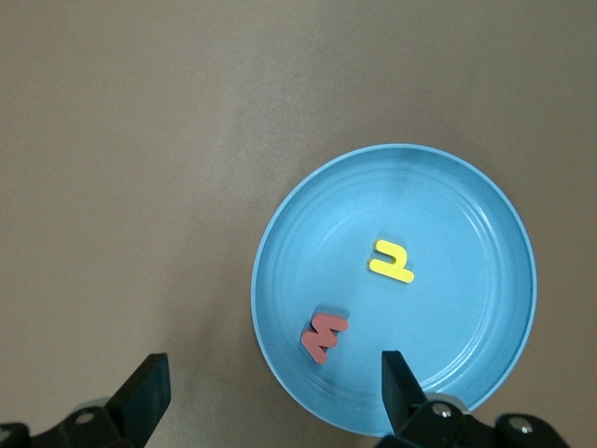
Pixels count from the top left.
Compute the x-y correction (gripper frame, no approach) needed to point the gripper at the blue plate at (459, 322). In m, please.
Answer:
right by 0.129 metres / down by 0.023 metres
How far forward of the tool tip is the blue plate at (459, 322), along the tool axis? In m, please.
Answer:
0.097 metres
